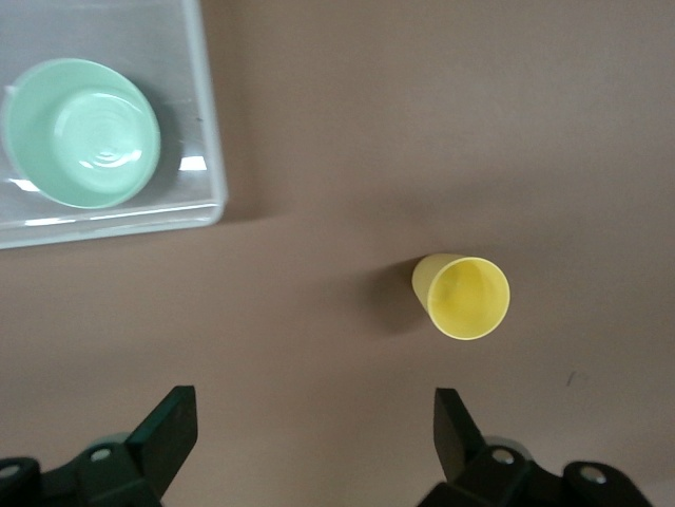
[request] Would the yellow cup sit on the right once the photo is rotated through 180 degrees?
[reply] no
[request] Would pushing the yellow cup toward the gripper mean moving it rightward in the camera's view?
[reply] no
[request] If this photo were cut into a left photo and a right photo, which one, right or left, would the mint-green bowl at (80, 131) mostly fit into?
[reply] left
